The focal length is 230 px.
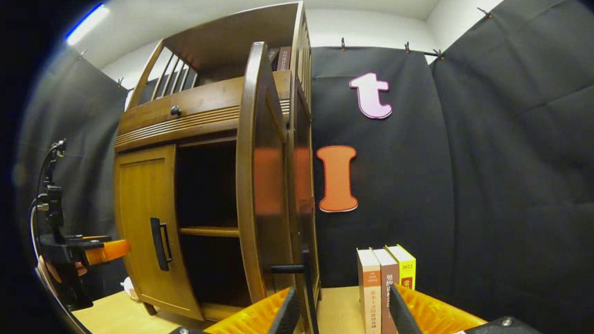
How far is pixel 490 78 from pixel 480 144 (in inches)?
13.84

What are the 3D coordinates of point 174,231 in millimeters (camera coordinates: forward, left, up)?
(463, 307, -165)

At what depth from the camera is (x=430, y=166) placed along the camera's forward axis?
2.892 ft

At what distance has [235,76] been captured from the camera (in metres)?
0.959

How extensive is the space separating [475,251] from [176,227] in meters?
1.099

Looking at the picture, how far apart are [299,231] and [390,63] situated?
113.2 centimetres

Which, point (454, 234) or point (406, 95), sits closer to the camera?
point (454, 234)

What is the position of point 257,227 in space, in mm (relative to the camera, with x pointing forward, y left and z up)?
(145, 28, -46)

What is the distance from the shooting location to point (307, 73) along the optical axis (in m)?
0.742

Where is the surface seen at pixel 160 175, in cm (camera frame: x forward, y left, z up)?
(49.3, 35.5, -1.5)

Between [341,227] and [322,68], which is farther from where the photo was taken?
[322,68]

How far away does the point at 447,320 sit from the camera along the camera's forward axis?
6.2cm

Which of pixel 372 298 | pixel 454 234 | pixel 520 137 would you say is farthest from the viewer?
pixel 454 234

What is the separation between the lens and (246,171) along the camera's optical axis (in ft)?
0.481

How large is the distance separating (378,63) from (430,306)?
127.6 centimetres

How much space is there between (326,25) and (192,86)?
4.858 feet

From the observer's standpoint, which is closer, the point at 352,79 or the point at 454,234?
the point at 454,234

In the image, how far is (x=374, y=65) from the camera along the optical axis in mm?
1053

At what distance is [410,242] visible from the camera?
83.8cm

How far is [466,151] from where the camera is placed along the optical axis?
30.77 inches

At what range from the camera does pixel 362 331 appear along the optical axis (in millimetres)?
462

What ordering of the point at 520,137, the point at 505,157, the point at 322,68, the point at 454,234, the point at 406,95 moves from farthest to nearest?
the point at 322,68 → the point at 406,95 → the point at 454,234 → the point at 505,157 → the point at 520,137

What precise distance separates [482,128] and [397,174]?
0.466 m
